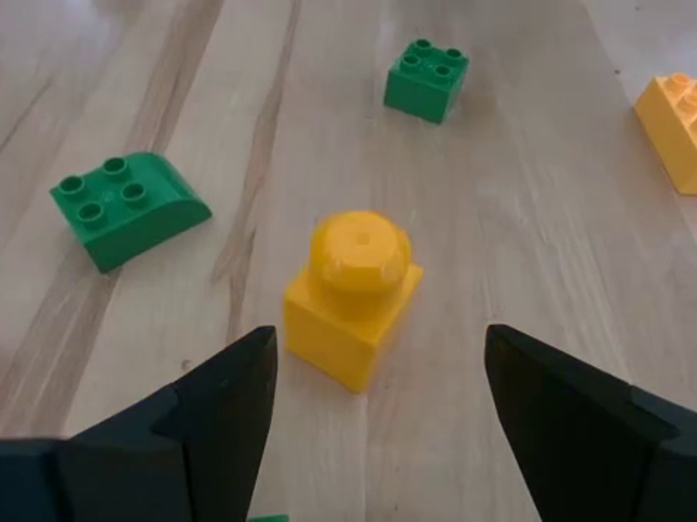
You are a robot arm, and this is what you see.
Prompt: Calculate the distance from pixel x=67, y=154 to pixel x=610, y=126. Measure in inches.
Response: 9.7 inches.

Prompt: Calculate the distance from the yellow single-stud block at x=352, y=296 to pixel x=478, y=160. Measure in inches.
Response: 5.0 inches.

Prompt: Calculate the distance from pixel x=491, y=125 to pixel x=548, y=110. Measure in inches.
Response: 1.3 inches.

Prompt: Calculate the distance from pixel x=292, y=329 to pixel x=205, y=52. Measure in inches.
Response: 6.8 inches.

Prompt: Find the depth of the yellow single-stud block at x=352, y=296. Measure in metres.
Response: 0.108 metres.

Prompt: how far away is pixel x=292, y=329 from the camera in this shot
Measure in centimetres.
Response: 13.6 centimetres.

